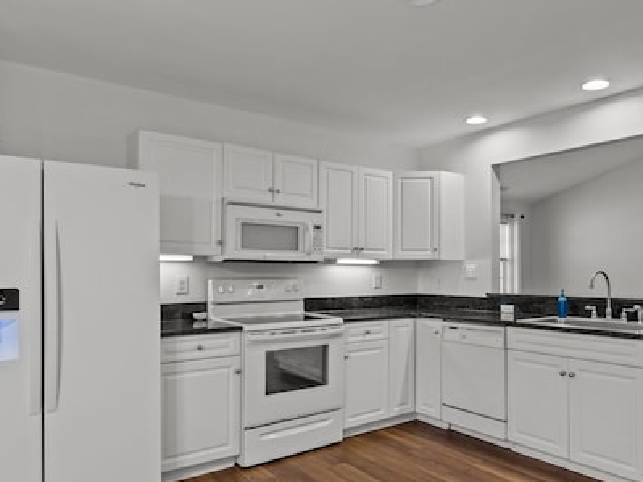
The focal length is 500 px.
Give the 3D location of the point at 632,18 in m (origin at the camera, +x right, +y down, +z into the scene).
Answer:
(1.51, -1.07, 2.34)

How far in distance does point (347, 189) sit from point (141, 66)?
5.53 feet

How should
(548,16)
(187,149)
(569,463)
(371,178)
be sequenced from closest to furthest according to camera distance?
(548,16) → (569,463) → (187,149) → (371,178)

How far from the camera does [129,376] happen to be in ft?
8.69

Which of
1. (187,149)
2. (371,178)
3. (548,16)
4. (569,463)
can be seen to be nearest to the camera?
(548,16)

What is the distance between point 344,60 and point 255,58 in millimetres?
508

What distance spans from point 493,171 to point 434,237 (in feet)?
2.52

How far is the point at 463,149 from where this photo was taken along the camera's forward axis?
178 inches

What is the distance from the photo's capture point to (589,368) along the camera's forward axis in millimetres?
2749

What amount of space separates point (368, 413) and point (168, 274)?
1766 millimetres

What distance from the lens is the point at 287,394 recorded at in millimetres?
3310

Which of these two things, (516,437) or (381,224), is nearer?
(516,437)

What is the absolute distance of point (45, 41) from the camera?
9.53 feet

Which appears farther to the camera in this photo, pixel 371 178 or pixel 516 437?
pixel 371 178

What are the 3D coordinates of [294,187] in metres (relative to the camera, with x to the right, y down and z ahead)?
(-0.19, -0.39, 3.83)

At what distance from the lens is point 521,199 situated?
15.2ft

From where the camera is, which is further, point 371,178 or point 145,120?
point 371,178

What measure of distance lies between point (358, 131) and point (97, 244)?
8.33 ft

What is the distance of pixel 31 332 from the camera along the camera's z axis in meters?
2.43

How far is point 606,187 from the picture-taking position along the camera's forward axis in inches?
174

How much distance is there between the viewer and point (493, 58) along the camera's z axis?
9.40ft

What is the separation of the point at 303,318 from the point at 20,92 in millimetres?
2240

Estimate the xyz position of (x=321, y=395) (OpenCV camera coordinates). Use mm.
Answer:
(8, 1086, 3457)
